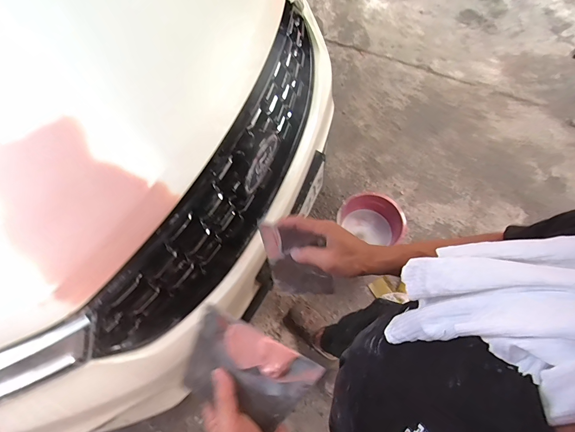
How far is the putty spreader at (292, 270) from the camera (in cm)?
46.8
